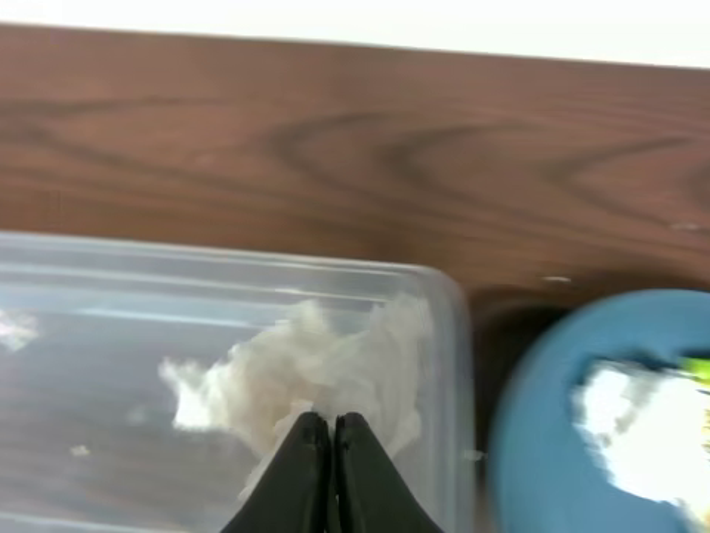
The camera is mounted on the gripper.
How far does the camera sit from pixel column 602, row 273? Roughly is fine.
approx. 31 cm
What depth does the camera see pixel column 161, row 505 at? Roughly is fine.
approx. 25 cm
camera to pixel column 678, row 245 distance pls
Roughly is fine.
approx. 32 cm
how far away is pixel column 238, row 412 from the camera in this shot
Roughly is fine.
approx. 27 cm
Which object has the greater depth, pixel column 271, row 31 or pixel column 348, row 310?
pixel column 271, row 31
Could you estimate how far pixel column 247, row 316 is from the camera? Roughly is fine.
approx. 29 cm
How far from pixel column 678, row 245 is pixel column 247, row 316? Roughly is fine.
approx. 28 cm
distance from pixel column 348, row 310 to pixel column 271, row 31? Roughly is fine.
approx. 24 cm
